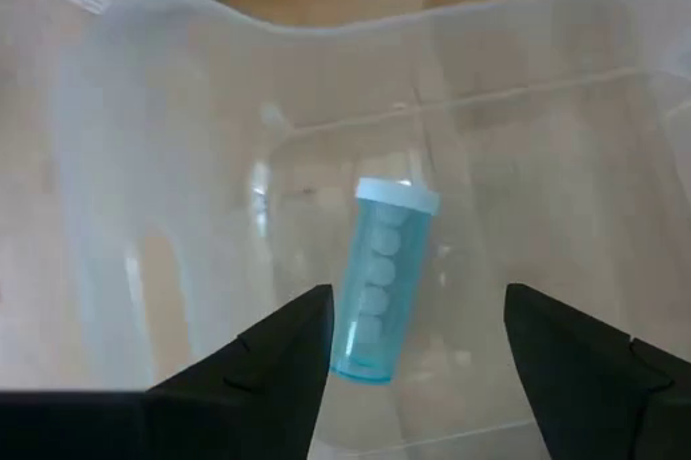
What's the end-effector-frame vertical offset between the gripper's line and the white cap at (386, 192) in inches?
Answer:
0.7 inches up
camera to the white cap at (386, 192) distance pls
Give it in inches.
Answer:
5.6 inches
State the lateral offset of the white cap at (386, 192) with respect to the gripper tips. Give it in inches.
Answer:
0.4 inches to the left
